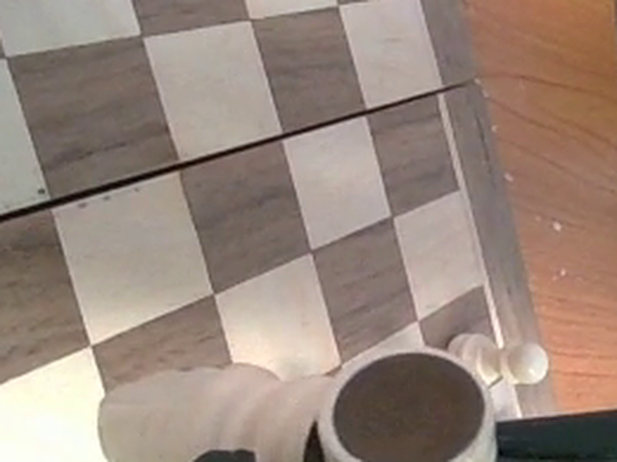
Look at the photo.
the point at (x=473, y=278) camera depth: 27.2 cm.
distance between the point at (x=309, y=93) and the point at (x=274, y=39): 1.6 cm.
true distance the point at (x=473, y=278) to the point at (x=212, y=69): 10.4 cm.
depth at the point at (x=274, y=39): 22.8 cm.
